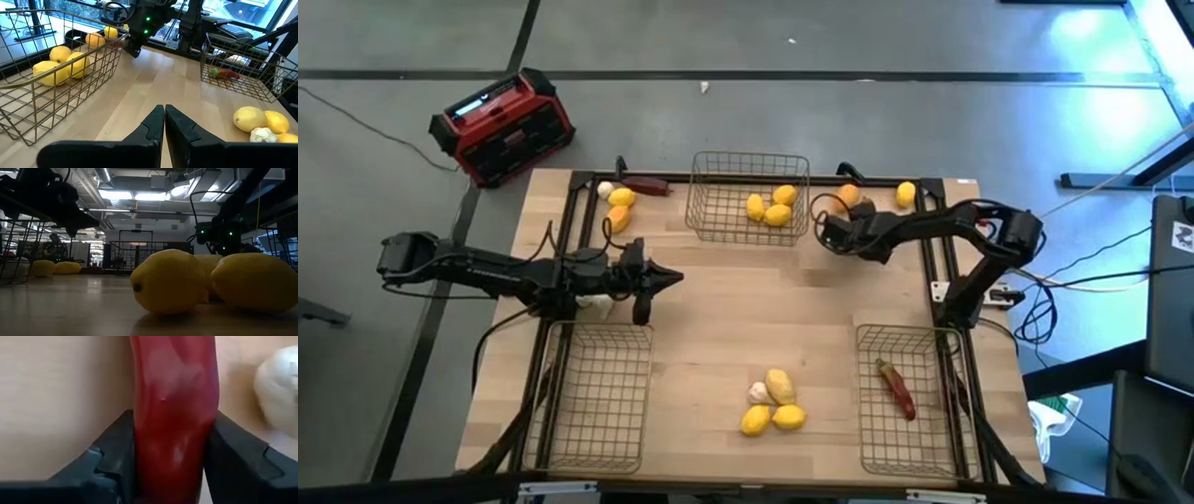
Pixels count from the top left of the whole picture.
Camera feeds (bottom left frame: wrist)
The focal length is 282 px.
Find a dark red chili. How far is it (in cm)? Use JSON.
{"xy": [168, 388], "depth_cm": 8.4}
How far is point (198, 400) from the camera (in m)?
0.085
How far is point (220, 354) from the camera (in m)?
0.160
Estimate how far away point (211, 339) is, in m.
0.094
